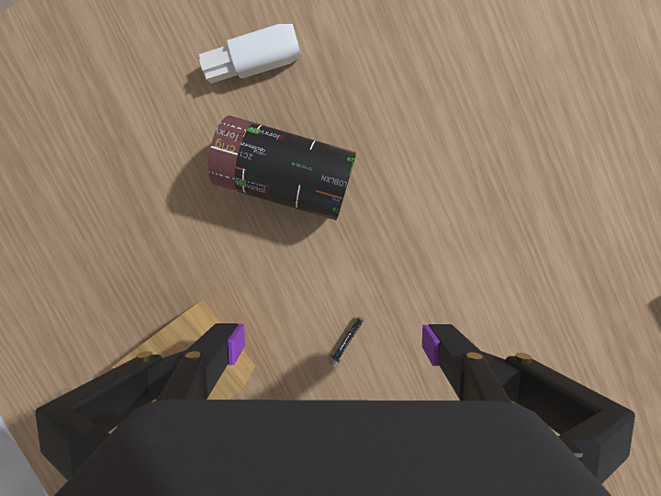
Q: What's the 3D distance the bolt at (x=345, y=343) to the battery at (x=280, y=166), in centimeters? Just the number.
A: 9.9
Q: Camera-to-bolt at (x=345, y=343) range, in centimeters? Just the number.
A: 19.3
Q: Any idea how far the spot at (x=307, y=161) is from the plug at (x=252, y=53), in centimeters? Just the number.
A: 6.0
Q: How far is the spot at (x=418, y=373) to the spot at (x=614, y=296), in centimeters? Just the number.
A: 11.0
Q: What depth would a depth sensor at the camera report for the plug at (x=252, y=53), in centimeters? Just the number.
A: 16.7
